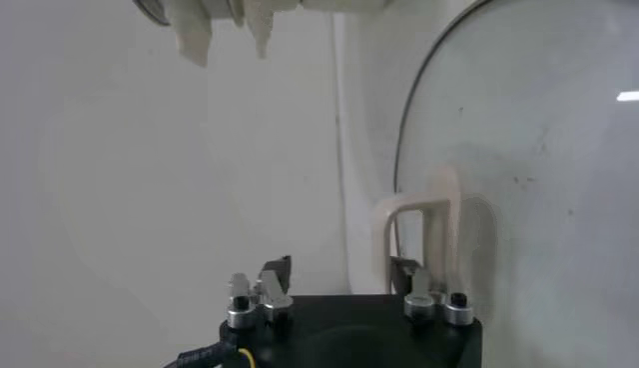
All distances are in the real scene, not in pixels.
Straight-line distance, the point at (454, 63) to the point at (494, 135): 6.4 cm.
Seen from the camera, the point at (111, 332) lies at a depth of 60.5 cm.
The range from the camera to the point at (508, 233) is 18.2 cm.
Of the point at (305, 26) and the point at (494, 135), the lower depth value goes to the point at (494, 135).
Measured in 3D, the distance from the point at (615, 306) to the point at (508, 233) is 6.0 cm.
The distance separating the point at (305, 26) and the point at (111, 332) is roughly 66.2 cm.
